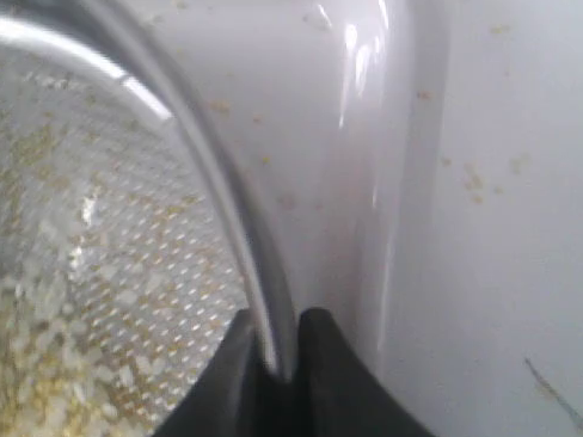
**Question:** How far does the surface at (344, 75) lie from the point of view of this shot?
**Answer:** 14.3 cm

**Question:** depth of the surface at (49, 362)
**Answer:** 14.0 cm

**Question:** Let me know the depth of the surface at (136, 320).
**Answer:** 13.8 cm

**Question:** How far is the surface at (313, 294) located from the surface at (424, 252)?
**Answer:** 2.7 cm

**Question:** Is the camera more than 10 cm away from the surface at (216, 293)?
**Answer:** yes

**Question:** What depth does the camera see the surface at (455, 103) at?
**Answer:** 14.0 cm

**Question:** What's the depth to the surface at (313, 294)?
**Answer:** 13.8 cm

**Question:** Tell me the distance from the viewpoint to the surface at (424, 252).
**Answer:** 13.7 cm

